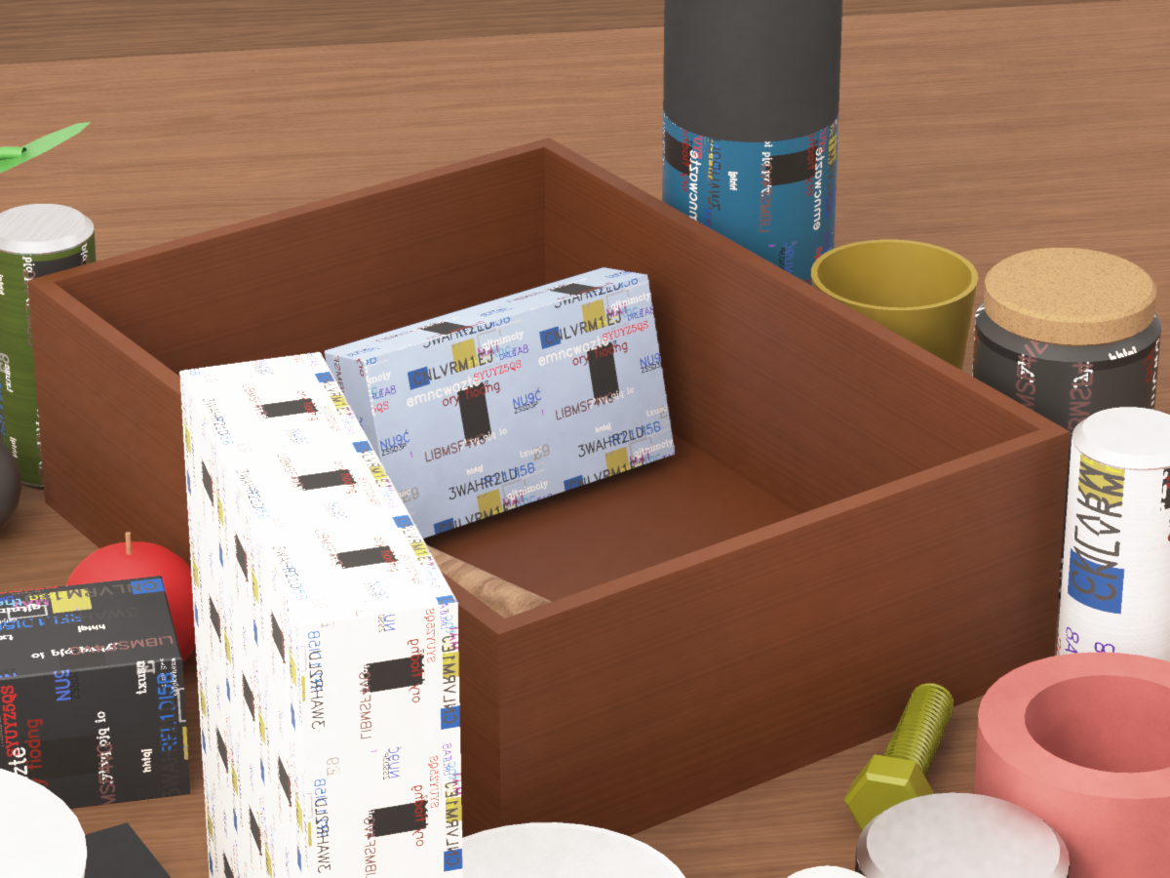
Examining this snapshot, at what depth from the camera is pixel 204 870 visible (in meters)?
1.498

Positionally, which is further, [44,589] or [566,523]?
[566,523]

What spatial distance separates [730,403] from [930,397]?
0.162 metres

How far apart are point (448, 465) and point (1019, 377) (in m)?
0.275

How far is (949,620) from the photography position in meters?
1.586

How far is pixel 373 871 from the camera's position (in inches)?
48.31

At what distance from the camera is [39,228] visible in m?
1.740

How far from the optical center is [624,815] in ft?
4.966

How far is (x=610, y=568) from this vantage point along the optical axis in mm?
1714

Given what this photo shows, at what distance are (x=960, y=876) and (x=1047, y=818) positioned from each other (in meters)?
0.061

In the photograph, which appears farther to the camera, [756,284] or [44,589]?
[756,284]

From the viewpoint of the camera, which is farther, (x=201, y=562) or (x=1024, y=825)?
(x=1024, y=825)

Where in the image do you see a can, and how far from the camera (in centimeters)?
(1117, 536), 154.9 centimeters

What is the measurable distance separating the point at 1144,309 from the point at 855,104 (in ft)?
2.003

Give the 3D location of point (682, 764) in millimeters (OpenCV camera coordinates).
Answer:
(41, 136, 1522)

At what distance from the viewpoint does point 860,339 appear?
5.511 feet

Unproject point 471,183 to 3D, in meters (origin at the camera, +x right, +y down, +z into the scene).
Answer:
(-0.058, -0.129, 1.844)

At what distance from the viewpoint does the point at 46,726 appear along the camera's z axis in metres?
1.517
